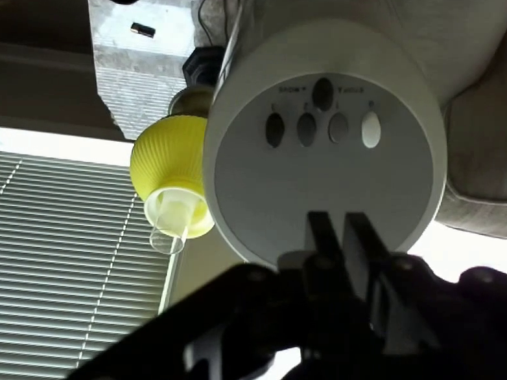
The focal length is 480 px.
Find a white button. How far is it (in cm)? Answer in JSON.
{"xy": [370, 130], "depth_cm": 26.2}
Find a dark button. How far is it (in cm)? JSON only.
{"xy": [275, 130], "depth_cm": 26.7}
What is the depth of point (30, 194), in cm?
116.5
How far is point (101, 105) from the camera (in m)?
1.39
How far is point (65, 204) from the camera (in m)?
1.15
